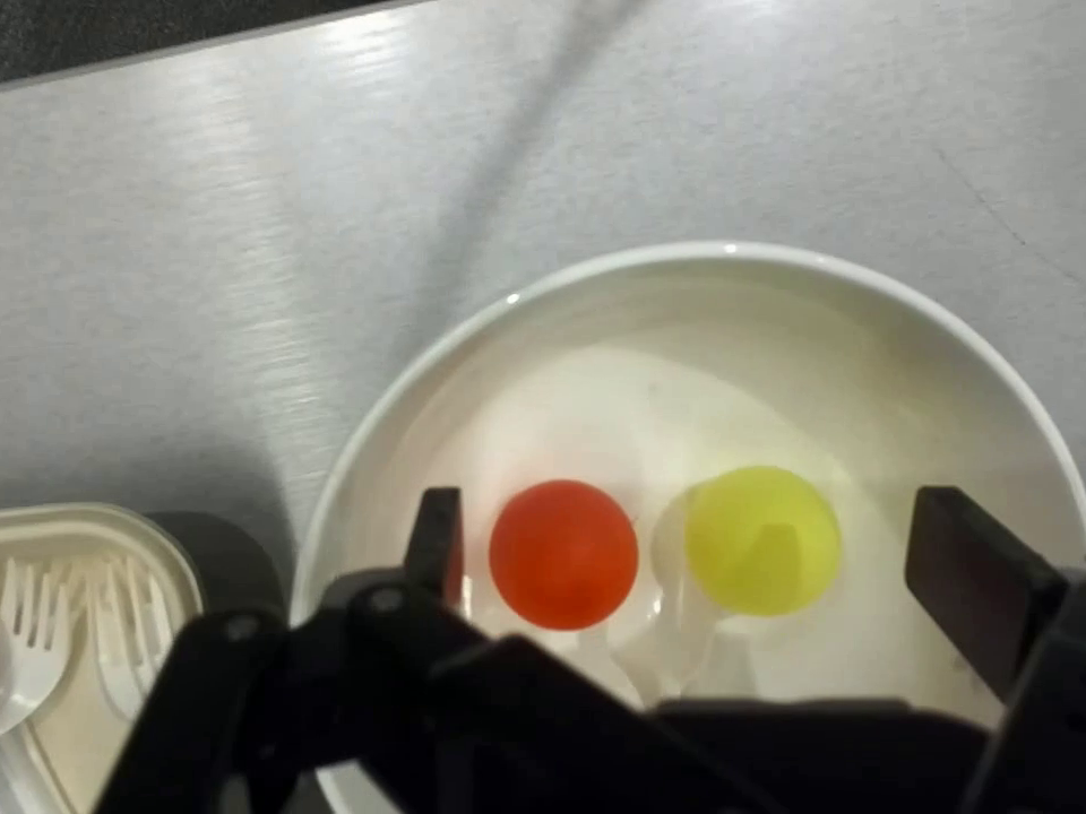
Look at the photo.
the yellow ball at (764, 540) aperture needed - 39 mm
the red ball at (562, 555) - width - 39 mm
deeper object, the yellow ball at (764, 540) vs the white bowl - The yellow ball
the red ball at (562, 555) depth - 212 mm
